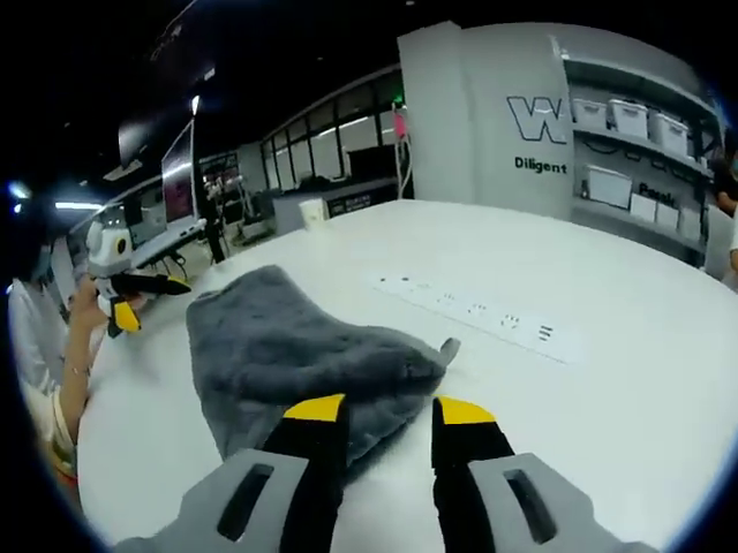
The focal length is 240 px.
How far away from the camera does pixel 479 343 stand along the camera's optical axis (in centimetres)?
22.2

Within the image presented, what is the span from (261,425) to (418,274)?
0.293 m

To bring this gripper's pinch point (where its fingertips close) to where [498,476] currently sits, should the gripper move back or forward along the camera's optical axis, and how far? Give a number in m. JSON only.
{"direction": "back", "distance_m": 0.080}

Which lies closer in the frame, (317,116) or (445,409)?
(445,409)

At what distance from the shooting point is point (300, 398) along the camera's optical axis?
0.148 m

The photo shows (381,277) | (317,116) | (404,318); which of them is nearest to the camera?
(404,318)

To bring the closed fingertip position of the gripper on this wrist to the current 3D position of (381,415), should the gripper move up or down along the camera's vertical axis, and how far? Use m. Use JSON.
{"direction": "down", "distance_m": 0.025}

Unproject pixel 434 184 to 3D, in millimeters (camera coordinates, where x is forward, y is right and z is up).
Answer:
(2346, 541, 1066)

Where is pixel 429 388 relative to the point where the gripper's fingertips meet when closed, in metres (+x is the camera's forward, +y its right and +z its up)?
(0.027, 0.021, -0.014)

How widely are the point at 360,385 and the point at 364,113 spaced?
4107 millimetres

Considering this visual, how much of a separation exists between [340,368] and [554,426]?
16.6cm

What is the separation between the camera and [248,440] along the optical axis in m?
0.120

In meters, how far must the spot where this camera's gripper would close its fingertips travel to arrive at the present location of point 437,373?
0.036

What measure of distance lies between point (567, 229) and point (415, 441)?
0.663 metres

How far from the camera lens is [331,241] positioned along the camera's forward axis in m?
0.572

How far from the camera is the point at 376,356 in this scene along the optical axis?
0.149 metres

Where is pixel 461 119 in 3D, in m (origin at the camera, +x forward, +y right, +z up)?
(1.819, 0.754, 1.594)

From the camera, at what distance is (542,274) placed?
0.322 m

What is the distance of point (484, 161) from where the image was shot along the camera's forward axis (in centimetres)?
204.4

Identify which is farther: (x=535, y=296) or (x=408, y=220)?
(x=408, y=220)

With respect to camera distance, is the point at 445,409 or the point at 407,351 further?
the point at 407,351

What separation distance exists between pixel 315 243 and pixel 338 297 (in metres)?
0.287

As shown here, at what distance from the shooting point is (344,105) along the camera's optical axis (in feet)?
10.737

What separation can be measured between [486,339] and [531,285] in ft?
0.472

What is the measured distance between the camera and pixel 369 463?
0.132 metres

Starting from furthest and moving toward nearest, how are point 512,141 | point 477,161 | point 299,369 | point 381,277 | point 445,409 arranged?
1. point 477,161
2. point 512,141
3. point 381,277
4. point 299,369
5. point 445,409

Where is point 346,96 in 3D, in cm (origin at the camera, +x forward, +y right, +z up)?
(313.7, -60.2, 321.6)
